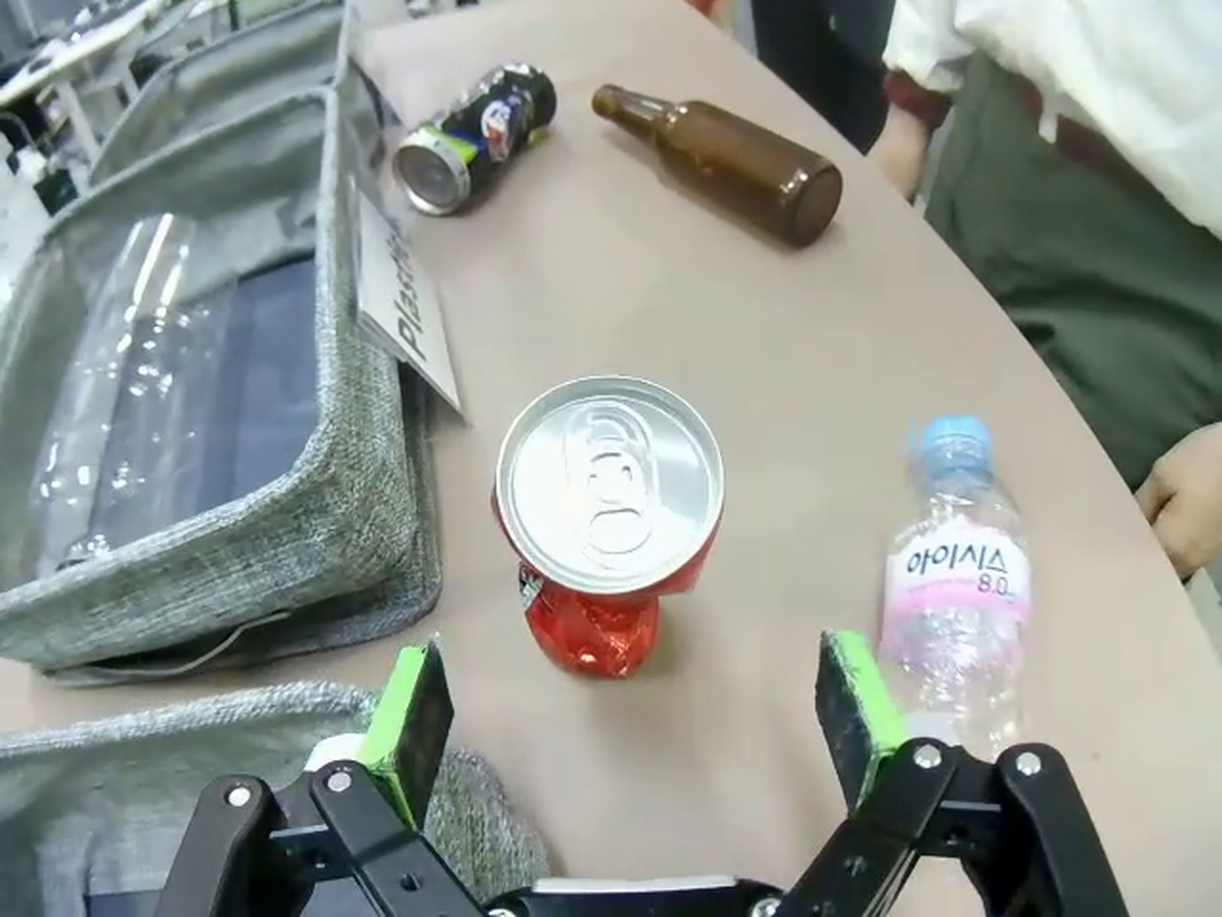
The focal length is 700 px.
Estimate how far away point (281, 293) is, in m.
0.375
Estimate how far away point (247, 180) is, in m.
0.357
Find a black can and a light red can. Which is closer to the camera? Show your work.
Black can: at (455, 153), depth ~ 38.6 cm
Light red can: at (608, 491), depth ~ 15.3 cm
Compare the depths: 15.3 < 38.6
Closer: light red can
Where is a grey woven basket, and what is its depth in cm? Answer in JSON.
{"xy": [316, 562], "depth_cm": 20.6}
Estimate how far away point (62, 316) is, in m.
0.322
